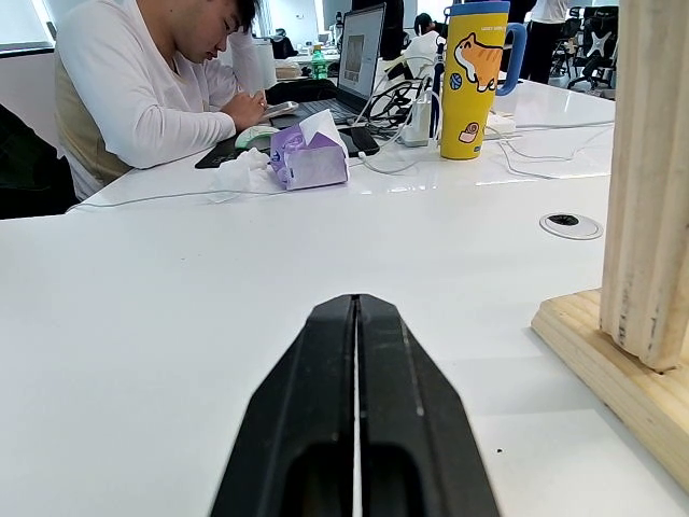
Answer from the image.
Prompt: Do you think point column 516, row 285 or point column 561, row 434 is closer to the camera?
Response: point column 561, row 434

Prompt: Depth estimate for point column 138, row 323, please. I need it in m.
Response: 0.264 m

Prompt: What's the distance to point column 616, row 486 from the camera position? I need it in m.
Response: 0.149 m

Prompt: Which of the two, point column 144, row 394 or point column 176, row 85, is further from the camera?
Response: point column 176, row 85

Prompt: How far is it from point column 124, row 466 over to point column 616, row 486? I need it in m.
Response: 0.244 m

Prompt: At what distance from the camera does point column 124, row 466 appear? I need it in m.
Response: 0.172 m

